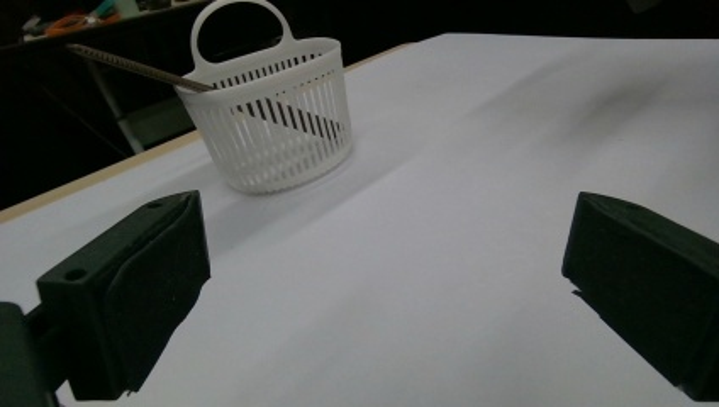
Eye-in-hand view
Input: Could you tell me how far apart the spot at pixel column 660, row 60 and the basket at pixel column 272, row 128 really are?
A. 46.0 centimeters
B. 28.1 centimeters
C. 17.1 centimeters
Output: A
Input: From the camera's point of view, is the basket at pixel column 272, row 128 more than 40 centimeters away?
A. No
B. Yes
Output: A
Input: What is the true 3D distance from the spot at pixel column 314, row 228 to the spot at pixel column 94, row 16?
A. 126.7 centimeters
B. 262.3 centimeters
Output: A
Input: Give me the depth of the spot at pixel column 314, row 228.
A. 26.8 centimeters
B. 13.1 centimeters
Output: A
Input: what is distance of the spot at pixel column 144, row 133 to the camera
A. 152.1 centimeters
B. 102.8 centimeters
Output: A
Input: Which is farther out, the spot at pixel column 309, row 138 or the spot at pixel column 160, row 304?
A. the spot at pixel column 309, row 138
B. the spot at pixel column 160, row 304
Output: A
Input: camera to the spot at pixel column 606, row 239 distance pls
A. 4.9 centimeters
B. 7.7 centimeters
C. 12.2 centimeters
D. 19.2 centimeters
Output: B
